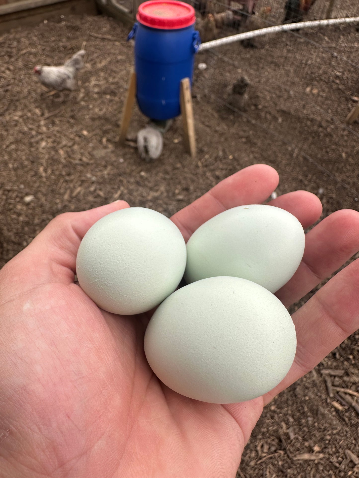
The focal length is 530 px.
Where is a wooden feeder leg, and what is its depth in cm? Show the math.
Position in the image: (188, 117)
Edges: (184, 79), (192, 157)
Span in pixels = √((192 − 184)² + (157 − 79)²) = 78 px
Real span ≈ 47.2 cm
Depth = focal length × real span / span in pixels = 530 × 47.2 / 78 = 320.7 cm
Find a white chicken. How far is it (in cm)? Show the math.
Position in the image: (61, 73)
Edges: (40, 82), (83, 62)
Span in pixels = √((83 − 40)² + (82 − 62)²) = 47 px
Real span ≈ 30.5 cm
Depth = focal length × real span / span in pixels = 530 × 30.5 / 47 = 343.9 cm
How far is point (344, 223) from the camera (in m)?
1.964
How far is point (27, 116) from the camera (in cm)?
340.6
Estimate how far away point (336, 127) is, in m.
3.254
